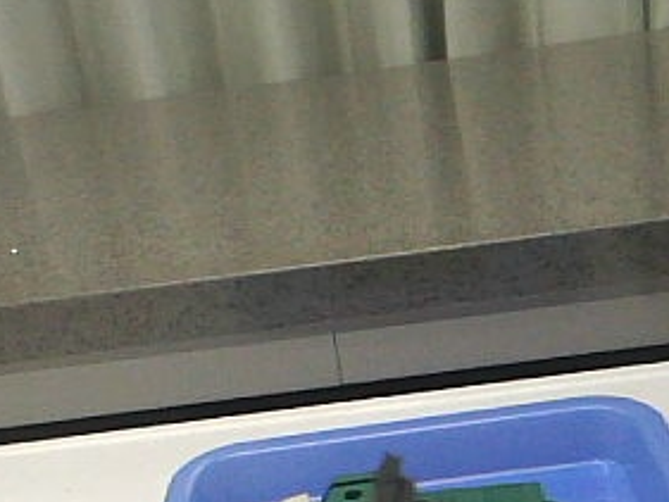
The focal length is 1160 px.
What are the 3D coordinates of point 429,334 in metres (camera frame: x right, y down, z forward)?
(0.060, 0.053, 0.731)

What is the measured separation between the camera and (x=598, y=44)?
1221 millimetres

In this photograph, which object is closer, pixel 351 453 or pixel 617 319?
pixel 351 453

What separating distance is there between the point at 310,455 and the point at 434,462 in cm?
6.7

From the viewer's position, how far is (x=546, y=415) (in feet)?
2.035

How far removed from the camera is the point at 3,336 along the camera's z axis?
0.729 meters

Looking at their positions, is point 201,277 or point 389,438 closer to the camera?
point 389,438

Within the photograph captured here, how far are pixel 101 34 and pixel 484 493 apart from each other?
0.838 m

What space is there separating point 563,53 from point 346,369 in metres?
0.587

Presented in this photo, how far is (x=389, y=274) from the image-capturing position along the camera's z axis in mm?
713

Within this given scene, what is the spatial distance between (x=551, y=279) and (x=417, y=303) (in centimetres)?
8.3

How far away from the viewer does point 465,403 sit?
2.332ft

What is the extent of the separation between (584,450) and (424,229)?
0.628 ft

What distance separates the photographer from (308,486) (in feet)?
2.058

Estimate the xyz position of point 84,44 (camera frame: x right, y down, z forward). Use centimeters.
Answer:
(-26.4, -21.8, 126.3)

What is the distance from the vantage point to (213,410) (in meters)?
0.753

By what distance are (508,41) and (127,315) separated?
2.207ft

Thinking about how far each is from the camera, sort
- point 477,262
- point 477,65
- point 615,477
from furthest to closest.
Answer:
1. point 477,65
2. point 477,262
3. point 615,477

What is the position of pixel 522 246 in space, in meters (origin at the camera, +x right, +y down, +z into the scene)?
(0.114, -0.003, 0.706)

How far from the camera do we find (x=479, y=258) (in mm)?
709

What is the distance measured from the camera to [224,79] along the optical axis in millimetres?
1281

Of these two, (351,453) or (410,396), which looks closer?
(351,453)

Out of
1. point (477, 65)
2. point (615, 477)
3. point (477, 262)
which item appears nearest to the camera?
point (615, 477)
